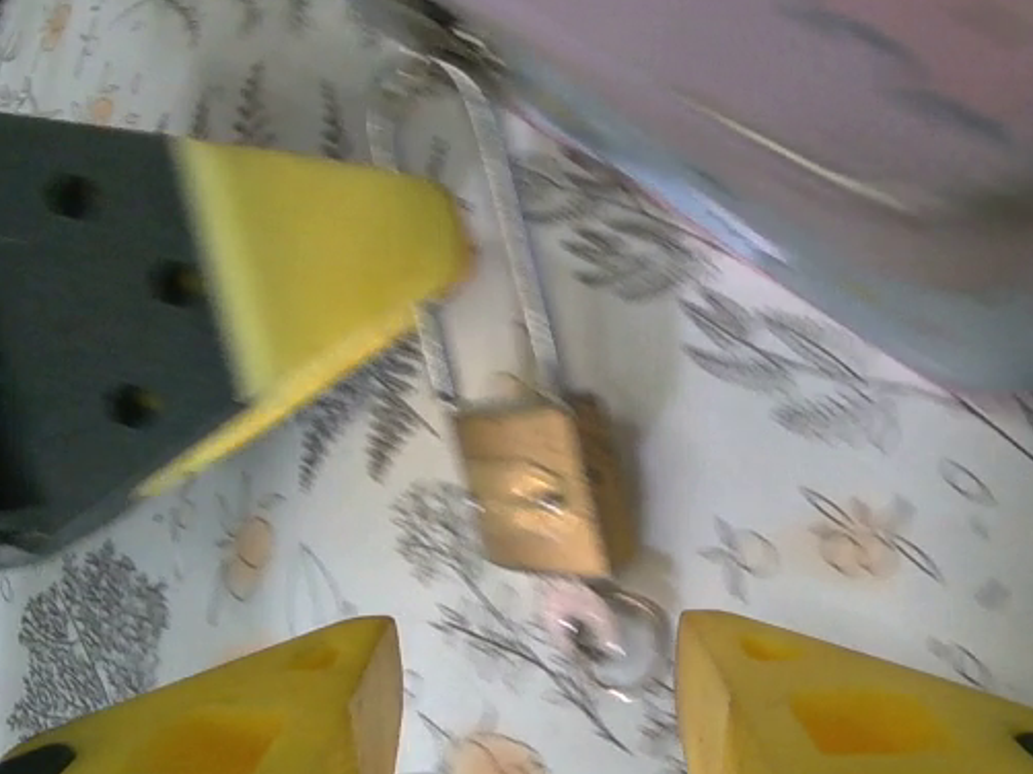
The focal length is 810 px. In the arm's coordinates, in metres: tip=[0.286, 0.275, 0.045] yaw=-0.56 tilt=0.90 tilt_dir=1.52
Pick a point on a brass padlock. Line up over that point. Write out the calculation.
Brass padlock: at (540, 482)
Spot straight below the gripper: (661, 639)
Error right in the image ≈ -0.011 m
Error up in the image ≈ 0.023 m
Image right, in the arm's axes = (cos(yaw), sin(yaw)) = (cos(-0.56), sin(-0.56)) = (0.847, -0.531)
Image up, in the arm's axes = (-sin(yaw), cos(yaw)) = (0.531, 0.847)
Move = error right · image right + error up · image up = -0.011 · (0.847, -0.531) + 0.023 · (0.531, 0.847) = (0.003, 0.025) m
Goal = tip + move = (0.286, 0.275) + (0.003, 0.025) = (0.289, 0.300) m
Length of the move = √(0.003² + 0.025²) = 0.025 m
Lined up already (within 0.02 m)? 0.025 ≥ 0.02, so no
